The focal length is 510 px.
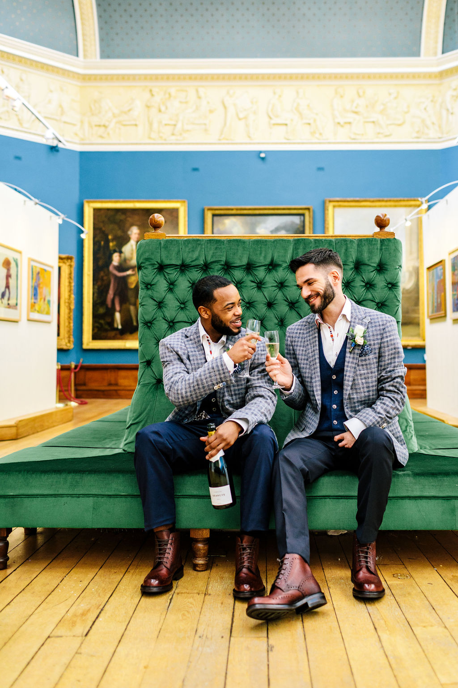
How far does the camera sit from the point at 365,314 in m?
2.38

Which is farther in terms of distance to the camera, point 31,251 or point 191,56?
point 191,56

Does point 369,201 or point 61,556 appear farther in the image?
point 369,201

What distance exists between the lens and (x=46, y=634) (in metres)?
1.71

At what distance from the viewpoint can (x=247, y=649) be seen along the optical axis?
5.27 ft

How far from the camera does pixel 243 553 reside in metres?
2.01

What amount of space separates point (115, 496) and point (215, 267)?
1.36 metres

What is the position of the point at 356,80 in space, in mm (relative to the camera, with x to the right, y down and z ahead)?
(2166, -4474, 8727)

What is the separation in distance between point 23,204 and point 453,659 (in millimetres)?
5939

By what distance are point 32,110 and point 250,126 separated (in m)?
3.67

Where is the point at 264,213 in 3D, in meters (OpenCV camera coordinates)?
(0.59, -2.17, 8.56)

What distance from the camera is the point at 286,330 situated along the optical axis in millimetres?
2564

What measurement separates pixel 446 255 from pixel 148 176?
521cm

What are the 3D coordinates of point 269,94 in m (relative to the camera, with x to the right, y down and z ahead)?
(0.69, -4.28, 8.80)

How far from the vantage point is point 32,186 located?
830cm

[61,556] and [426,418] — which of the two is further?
[426,418]

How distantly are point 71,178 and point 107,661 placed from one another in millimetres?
8363

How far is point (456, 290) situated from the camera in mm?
5355

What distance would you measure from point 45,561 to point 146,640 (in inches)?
36.2

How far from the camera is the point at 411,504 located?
2191 mm

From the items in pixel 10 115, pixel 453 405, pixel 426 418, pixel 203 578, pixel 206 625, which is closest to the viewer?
pixel 206 625

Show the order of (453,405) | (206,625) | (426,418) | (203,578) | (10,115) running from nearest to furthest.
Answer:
(206,625) → (203,578) → (426,418) → (453,405) → (10,115)

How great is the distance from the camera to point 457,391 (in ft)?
17.7
